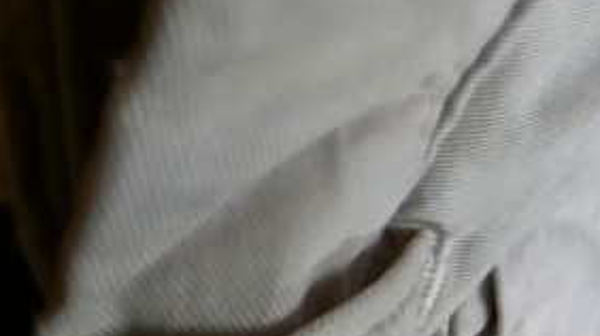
estimated depth of the spot at column 507, row 94: 10.4 cm
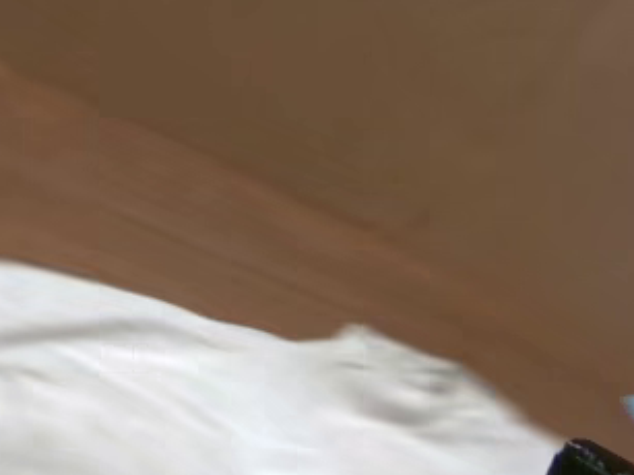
estimated depth of the spot at column 595, row 21: 61.0 cm
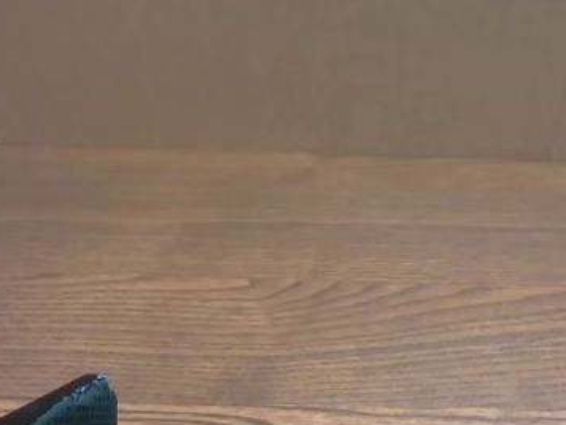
estimated depth of the spot at column 89, row 292: 40.6 cm
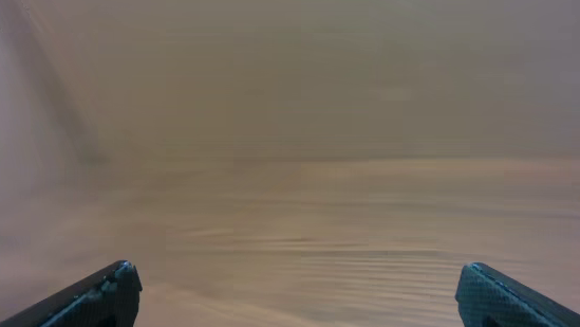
estimated depth of the spot at column 51, row 90: 92.2 cm
